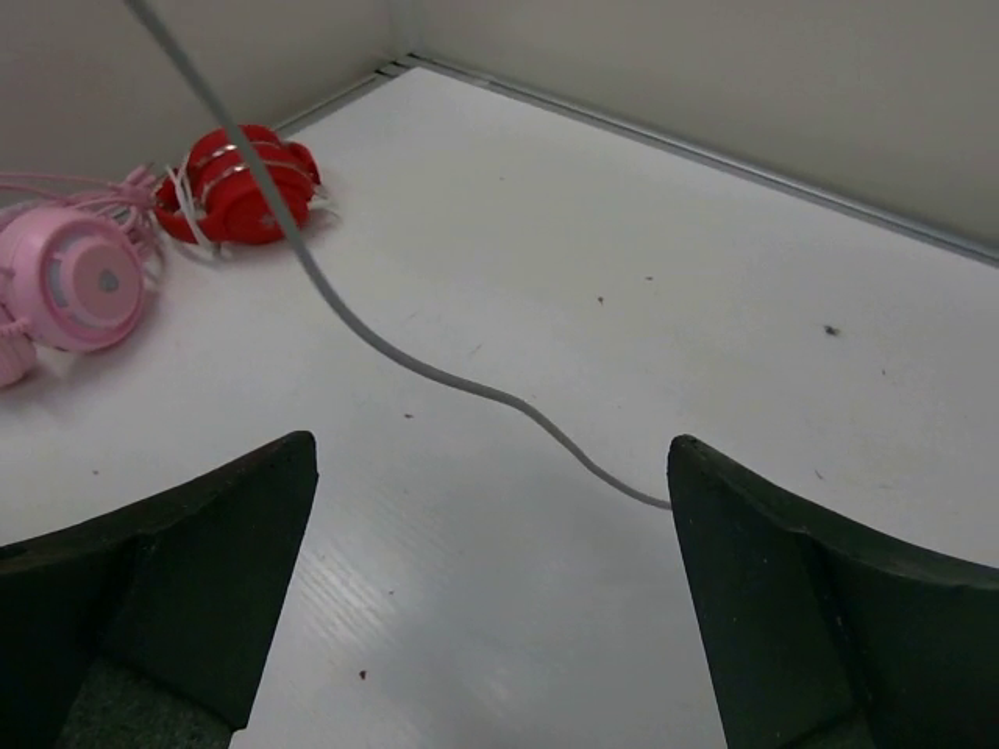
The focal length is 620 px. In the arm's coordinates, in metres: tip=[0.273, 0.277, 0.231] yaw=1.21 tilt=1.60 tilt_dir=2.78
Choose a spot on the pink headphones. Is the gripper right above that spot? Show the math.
Pink headphones: at (74, 250)
Spot straight below the gripper: (530, 687)
Offset right in the picture: about -0.311 m
Offset up in the picture: about 0.254 m
Picture right, in the arm's axes = (cos(yaw), sin(yaw)) = (cos(1.21), sin(1.21)) = (0.353, 0.936)
Picture up, in the arm's axes = (-sin(yaw), cos(yaw)) = (-0.936, 0.353)
Move = offset right * picture right + offset up * picture up = -0.311 * (0.353, 0.936) + 0.254 * (-0.936, 0.353) = (-0.348, -0.201) m
Goal = tip + move = (0.273, 0.277) + (-0.348, -0.201) = (-0.075, 0.076) m
Length of the move = sqrt((-0.348)^2 + (-0.201)^2) = 0.402 m
Lined up (within 0.02 m)? 0.402 >= 0.02, so no
